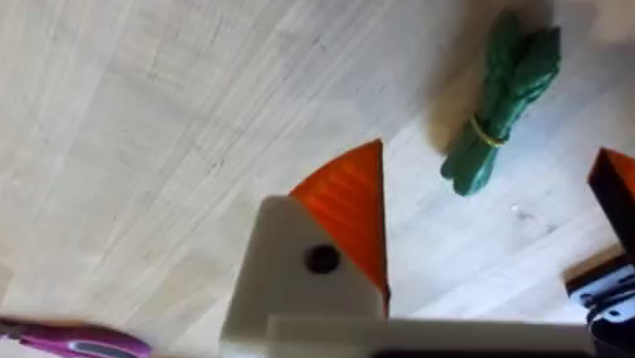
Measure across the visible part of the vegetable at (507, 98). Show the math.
Real size: about 7.9 cm
Edge pixels: (472, 194), (531, 33)
Apparent size = sqrt((531 - 472)^2 + (194 - 33)^2) = 171 px
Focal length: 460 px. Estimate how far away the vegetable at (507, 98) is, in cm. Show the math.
Distance from the camera = focal length * real size / apparent size = 460 * 7.9 / 171 = 21.3 cm
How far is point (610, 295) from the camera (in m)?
0.329
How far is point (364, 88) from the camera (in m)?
0.228
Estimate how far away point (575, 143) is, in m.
0.248
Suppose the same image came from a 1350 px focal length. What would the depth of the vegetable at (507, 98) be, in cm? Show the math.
Distance from the camera = focal length * real size / apparent size = 1350 * 7.9 / 171 = 62.4 cm
